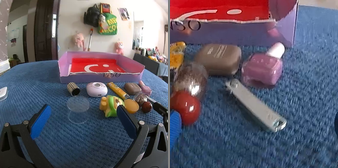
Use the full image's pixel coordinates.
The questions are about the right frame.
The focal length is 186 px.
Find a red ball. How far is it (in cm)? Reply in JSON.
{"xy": [185, 107], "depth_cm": 11.8}
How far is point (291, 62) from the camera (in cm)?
21.7
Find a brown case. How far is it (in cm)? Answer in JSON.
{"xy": [218, 59], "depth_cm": 18.2}
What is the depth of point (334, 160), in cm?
10.1
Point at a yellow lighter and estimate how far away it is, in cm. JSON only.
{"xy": [173, 59], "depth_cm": 19.3}
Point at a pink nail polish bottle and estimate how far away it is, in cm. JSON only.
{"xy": [264, 69], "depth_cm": 17.0}
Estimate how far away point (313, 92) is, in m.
0.166
